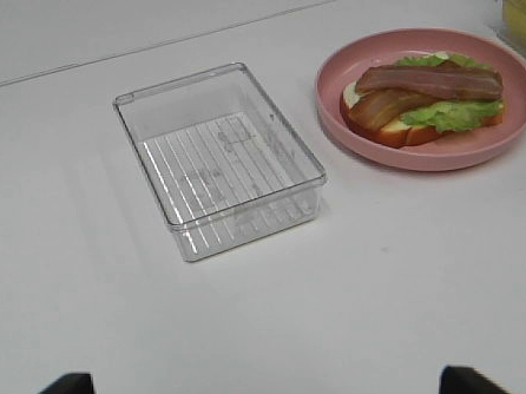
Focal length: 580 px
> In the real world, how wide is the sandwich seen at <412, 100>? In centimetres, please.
Looks like 15.1 centimetres.
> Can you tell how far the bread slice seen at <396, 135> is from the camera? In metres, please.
I'd estimate 0.533 metres.
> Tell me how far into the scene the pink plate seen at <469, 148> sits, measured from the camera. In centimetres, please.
It's roughly 53.5 centimetres from the lens.
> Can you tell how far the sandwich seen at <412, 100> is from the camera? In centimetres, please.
Roughly 54.1 centimetres.
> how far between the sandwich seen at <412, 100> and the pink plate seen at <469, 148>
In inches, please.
About 2.7 inches.
